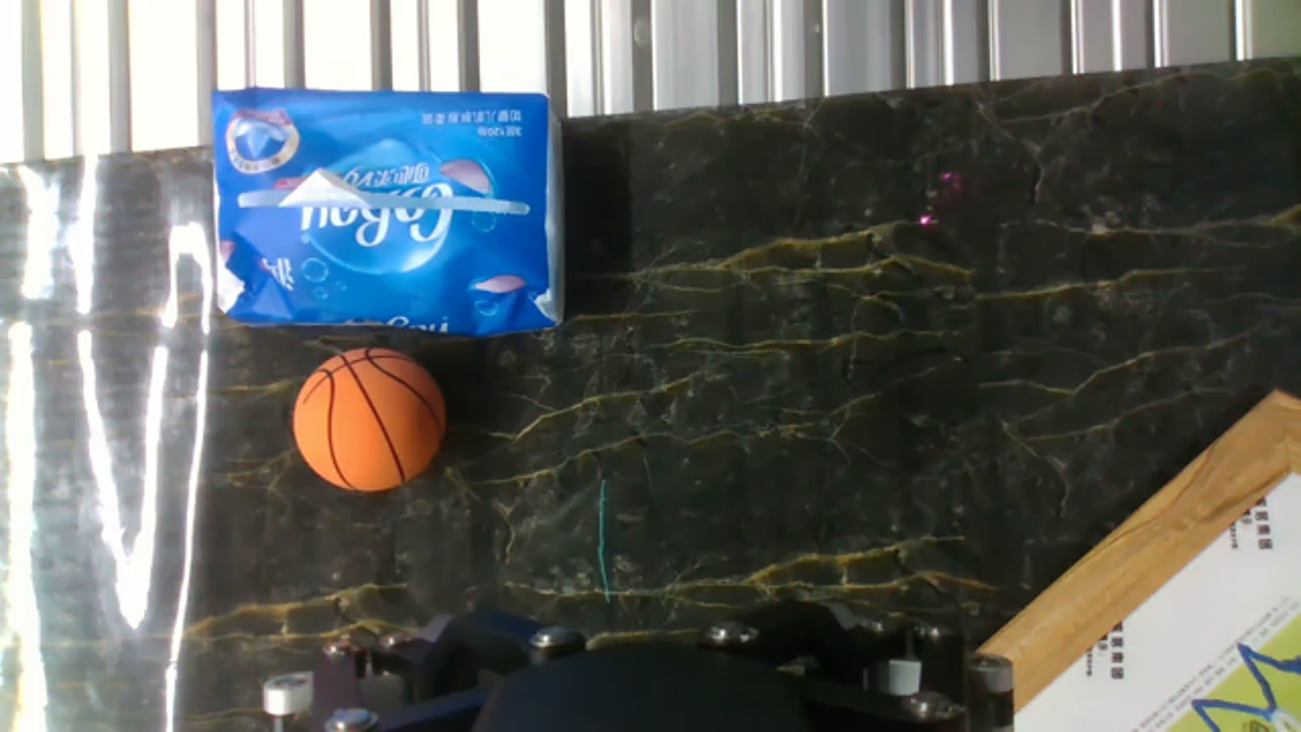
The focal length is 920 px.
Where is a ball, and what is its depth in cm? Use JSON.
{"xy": [368, 407], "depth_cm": 36.3}
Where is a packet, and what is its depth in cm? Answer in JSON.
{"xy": [391, 186], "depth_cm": 37.0}
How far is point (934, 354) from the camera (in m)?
0.425
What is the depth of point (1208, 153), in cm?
42.6
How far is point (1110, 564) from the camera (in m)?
0.414
